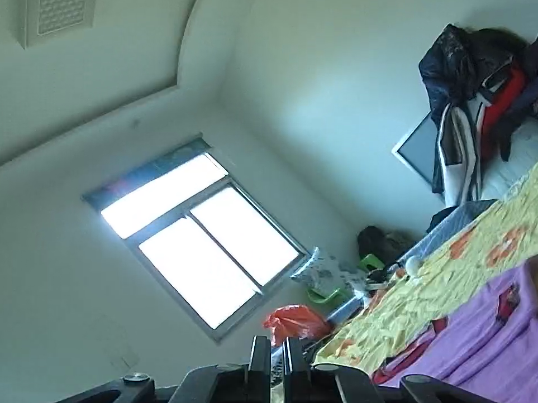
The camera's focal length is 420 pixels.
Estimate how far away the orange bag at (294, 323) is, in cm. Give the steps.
Actual span ~ 29.2 cm
Edges: (269, 328), (323, 318)
Span in the image = sqrt((323 - 269)**2 + (328 - 318)**2) = 55 px
Distance = focal length * actual span / span in the image = 420 * 29.2 / 55 = 223.0 cm
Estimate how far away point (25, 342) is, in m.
2.33
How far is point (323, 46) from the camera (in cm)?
288.6
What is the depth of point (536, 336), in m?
0.33
